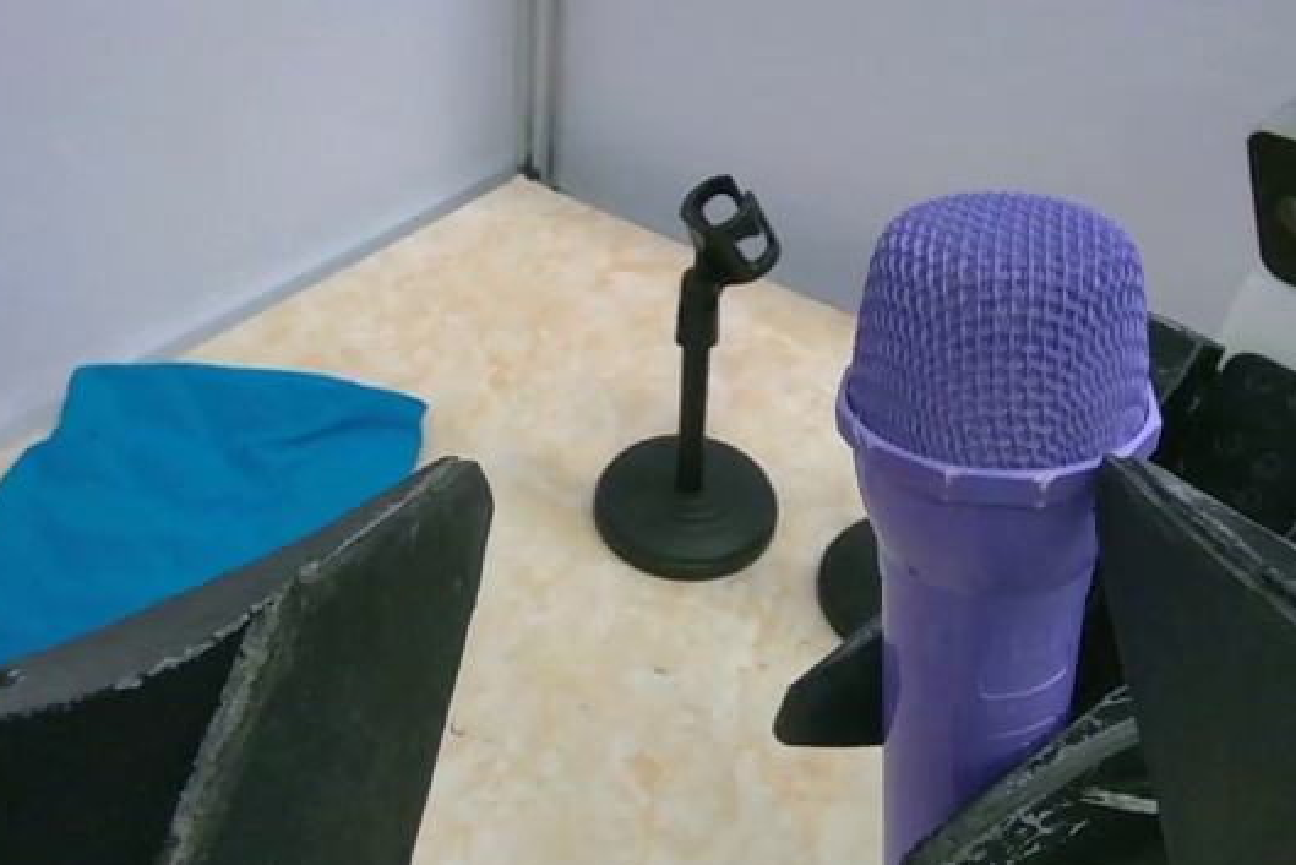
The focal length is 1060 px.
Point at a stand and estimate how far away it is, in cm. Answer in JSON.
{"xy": [682, 503], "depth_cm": 63.8}
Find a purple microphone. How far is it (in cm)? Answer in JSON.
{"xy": [998, 388], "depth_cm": 14.7}
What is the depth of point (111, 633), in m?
0.08
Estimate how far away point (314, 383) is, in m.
0.65
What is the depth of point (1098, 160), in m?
0.77
